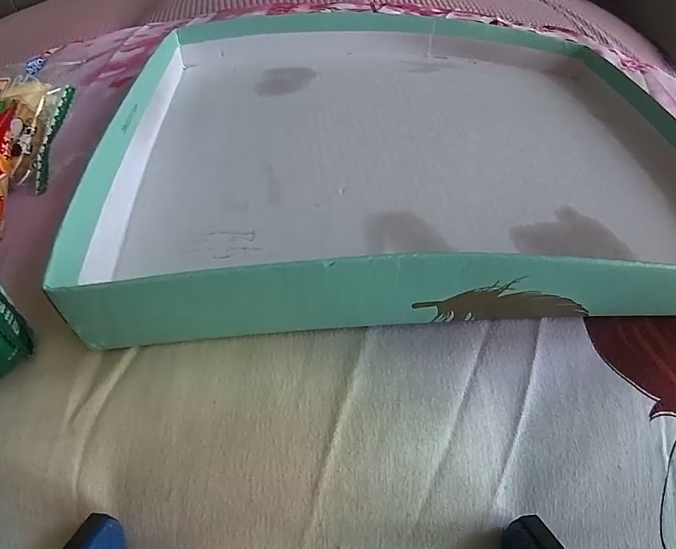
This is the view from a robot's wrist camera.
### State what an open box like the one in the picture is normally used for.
It is normally used for holding or storing items.

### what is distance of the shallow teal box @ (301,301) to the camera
approximately 0.118m

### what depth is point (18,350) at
approximately 0.119m

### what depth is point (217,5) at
approximately 0.429m

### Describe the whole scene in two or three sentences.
A shallow, open teal box with a pale, stained interior and a feather design on its front side rests on a light-colored cloth. Colorful snack-like packets are partly visible at the left edge, and pink patterned fabric lies behind the box. Two dark gripper tips show at the bottom of the picture.

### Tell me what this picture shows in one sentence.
The picture shows an empty, shallow teal box on a light cloth, with some colorful packets at the left edge.

